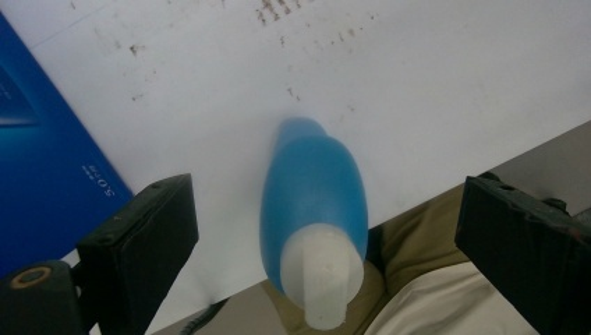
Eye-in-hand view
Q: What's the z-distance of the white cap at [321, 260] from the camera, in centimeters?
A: Approximately 11.2 cm.
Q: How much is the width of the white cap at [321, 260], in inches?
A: That'd be about 1.2 in.
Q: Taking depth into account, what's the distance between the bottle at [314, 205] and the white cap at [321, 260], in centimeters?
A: Around 2.6 cm, point to point.
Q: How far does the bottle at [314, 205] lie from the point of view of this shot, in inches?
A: Around 5.1 in.
